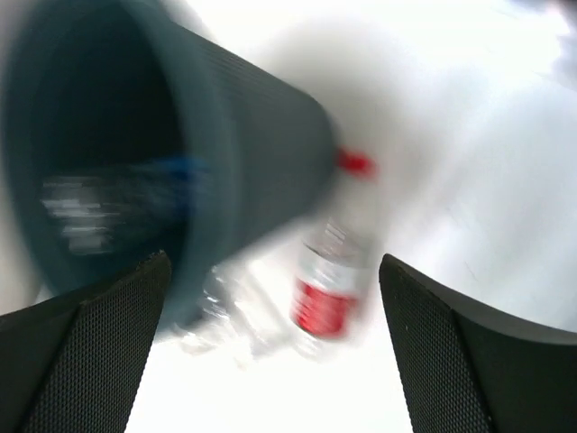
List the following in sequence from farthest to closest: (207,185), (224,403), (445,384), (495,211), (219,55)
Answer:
(224,403)
(495,211)
(219,55)
(207,185)
(445,384)

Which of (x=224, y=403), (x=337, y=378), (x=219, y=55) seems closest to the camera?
(x=219, y=55)

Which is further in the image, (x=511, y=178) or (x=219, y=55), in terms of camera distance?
(x=511, y=178)

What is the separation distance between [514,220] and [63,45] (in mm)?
385

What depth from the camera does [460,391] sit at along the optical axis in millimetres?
80

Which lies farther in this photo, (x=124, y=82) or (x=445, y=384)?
(x=124, y=82)

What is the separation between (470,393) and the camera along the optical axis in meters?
0.076

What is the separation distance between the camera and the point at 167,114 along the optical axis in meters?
0.346

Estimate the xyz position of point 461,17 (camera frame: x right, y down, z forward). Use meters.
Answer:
(0.146, -0.174, 0.296)

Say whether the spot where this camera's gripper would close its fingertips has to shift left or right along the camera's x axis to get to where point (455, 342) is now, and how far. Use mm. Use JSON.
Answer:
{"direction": "right", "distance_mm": 46}

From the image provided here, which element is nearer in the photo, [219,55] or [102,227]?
[219,55]

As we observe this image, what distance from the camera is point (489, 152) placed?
0.308 metres

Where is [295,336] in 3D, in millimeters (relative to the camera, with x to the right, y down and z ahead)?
(8, 146, 452)

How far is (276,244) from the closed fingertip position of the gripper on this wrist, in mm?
285

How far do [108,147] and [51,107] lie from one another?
0.182ft

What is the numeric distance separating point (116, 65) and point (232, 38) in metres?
0.163

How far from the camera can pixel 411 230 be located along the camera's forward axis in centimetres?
35.5

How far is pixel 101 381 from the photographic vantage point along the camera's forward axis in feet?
0.321

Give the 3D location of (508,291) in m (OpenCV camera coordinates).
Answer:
(0.205, 0.065, 0.325)

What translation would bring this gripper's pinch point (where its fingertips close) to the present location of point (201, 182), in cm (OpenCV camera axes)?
(-3.7, -3.6, 2.7)

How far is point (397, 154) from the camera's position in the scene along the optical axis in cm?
34.5

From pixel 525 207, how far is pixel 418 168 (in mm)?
96

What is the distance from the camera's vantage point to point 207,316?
51.7 centimetres

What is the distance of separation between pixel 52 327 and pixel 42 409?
0.057 ft

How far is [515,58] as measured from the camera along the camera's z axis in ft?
0.935

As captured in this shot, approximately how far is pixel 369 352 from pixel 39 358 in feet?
1.259

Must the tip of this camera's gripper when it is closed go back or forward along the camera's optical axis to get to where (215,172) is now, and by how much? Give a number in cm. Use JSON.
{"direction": "forward", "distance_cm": 3.1}
